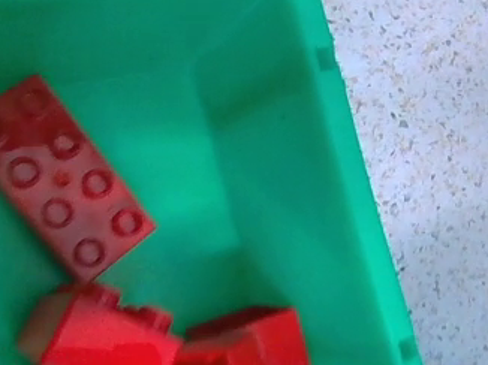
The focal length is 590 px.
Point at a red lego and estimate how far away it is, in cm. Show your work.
Location: (26, 141)
Edges: (17, 206), (94, 146)
Size in pixels = √((94 − 17)² + (206 − 146)²) = 98 px
True size ≈ 3.1 cm
Distance = focal length × true size / size in pixels = 590 × 3.1 / 98 = 18.7 cm
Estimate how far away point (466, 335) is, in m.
0.288
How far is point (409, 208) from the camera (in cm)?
27.7
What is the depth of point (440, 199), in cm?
28.7
